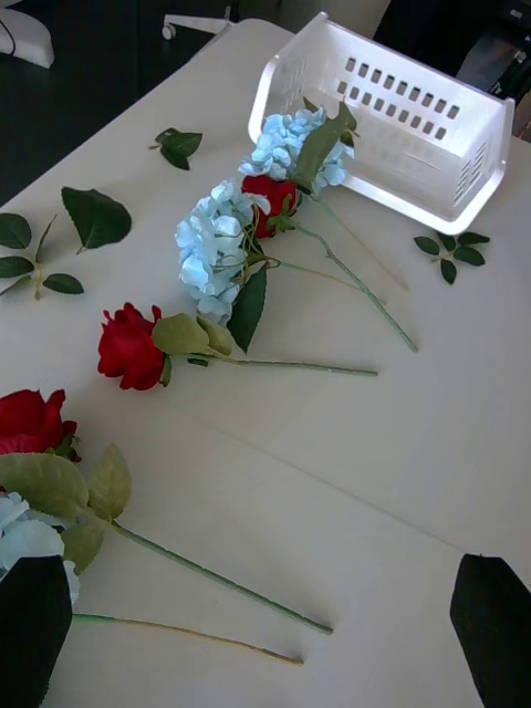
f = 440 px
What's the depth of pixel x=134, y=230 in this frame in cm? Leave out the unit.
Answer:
55.6
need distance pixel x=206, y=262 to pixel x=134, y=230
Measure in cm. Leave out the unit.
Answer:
16.0
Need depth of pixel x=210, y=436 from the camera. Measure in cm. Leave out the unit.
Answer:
43.8
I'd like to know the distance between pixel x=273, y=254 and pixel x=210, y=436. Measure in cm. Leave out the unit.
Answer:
27.2
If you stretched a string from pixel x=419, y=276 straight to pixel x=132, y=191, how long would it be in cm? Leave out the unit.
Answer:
42.2
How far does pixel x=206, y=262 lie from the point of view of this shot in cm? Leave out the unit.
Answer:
45.5
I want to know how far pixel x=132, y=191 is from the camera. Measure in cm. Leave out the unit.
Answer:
59.1
